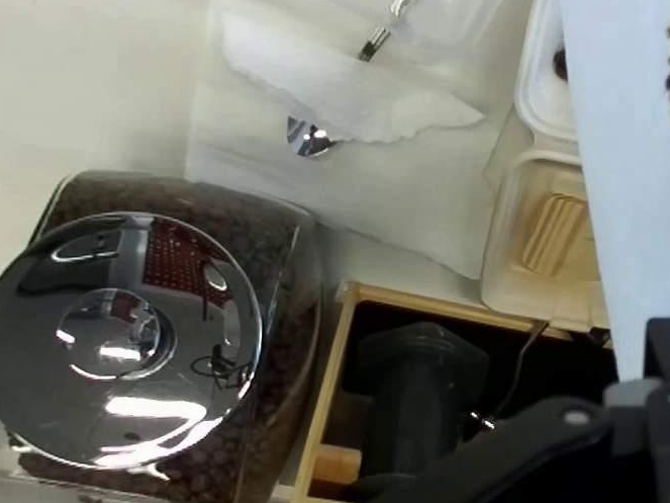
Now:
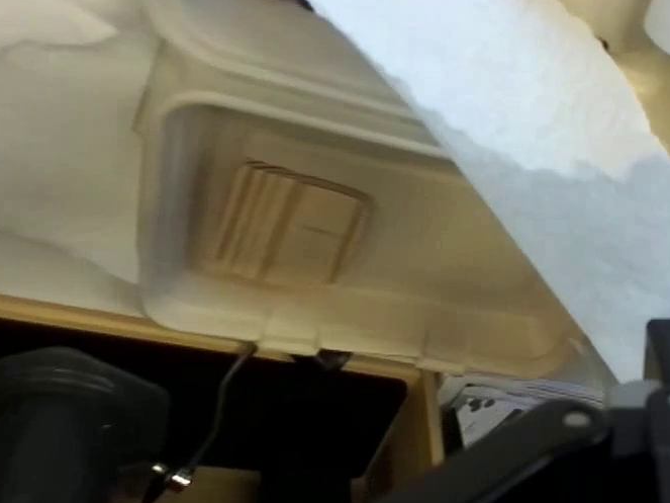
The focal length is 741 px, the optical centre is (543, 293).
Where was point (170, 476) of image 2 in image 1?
[482, 421]
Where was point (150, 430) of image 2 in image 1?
[475, 384]
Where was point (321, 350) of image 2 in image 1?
[593, 328]
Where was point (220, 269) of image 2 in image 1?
[528, 270]
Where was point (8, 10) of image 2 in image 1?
[425, 109]
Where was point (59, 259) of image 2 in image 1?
[426, 264]
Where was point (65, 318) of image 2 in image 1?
[426, 304]
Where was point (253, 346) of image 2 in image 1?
[544, 325]
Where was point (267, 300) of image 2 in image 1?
[555, 292]
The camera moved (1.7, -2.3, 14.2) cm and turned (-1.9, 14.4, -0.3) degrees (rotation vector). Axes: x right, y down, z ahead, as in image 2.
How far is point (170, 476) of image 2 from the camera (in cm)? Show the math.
Match in image 1: (482, 421)
Lens distortion: small
With the camera's turn undone = (482, 421) rotated by (1.9, -14.4, 0.3) degrees = (287, 401)
Disparity in x = 287 - 170 = 117 px
Pixels from centre = 287 - 543 = -256 px
Depth = (focal length * move right - pixels from centre * move ahead) / disparity = (741 * 1.7 - (-256) * 14.2) / 117 = (1259.7 - (-3635.2)) / 117 = 4894.9 / 117 = 41.8 cm
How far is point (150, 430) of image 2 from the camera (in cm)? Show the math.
Match in image 1: (475, 384)
Lens distortion: small
With the camera's turn undone = (475, 384) rotated by (1.9, -14.4, 0.3) degrees = (279, 363)
Disparity in x = 279 - 150 = 129 px
Pixels from centre = 279 - 543 = -264 px
Depth = (focal length * move right - pixels from centre * move ahead) / disparity = (741 * 1.7 - (-264) * 14.2) / 129 = (1259.7 - (-3748.8)) / 129 = 5008.5 / 129 = 38.8 cm
